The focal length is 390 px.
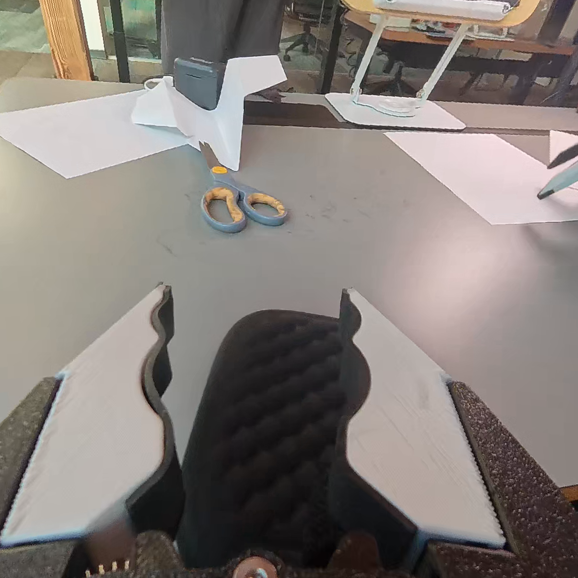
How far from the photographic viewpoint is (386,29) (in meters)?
1.855

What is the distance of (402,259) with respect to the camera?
394mm

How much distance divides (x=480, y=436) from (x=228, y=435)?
0.147 metres

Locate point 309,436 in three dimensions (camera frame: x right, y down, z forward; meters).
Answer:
(0.011, 0.082, 0.206)

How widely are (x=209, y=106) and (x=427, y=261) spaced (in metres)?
0.442

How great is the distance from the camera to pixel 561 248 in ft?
1.499

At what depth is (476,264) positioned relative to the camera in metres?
0.406

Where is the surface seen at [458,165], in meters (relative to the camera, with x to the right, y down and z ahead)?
(0.240, -0.169, 0.608)

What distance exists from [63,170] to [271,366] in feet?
1.176

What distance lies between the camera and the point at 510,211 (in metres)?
0.513

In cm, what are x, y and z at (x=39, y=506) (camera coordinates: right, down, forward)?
(-4.1, 3.6, 5.8)

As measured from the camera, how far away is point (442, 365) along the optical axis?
0.951ft

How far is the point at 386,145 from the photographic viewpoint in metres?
0.634

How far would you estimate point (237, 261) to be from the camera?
352 mm

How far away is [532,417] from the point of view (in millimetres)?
265
